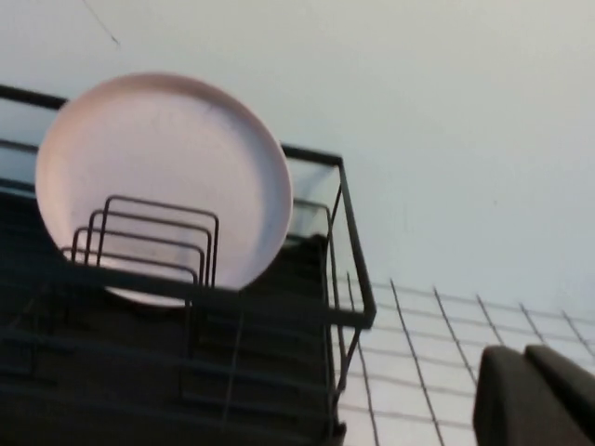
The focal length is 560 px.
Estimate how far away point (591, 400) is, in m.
0.090
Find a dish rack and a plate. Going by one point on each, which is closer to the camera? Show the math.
Dish rack: at (232, 366), depth ~ 35.9 cm
Plate: at (152, 139), depth ~ 39.7 cm
Depths: 35.9 < 39.7
Closer to the camera: dish rack
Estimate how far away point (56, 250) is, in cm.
43.7
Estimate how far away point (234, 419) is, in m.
0.319
